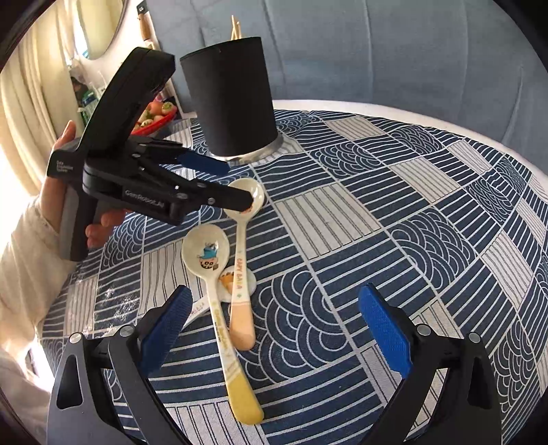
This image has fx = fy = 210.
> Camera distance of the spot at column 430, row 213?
Depth: 7 inches.
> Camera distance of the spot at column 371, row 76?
Depth: 12 inches.
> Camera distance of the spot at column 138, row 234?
Depth: 8 inches.
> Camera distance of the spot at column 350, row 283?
Depth: 5 inches.
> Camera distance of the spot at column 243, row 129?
Depth: 9 inches.
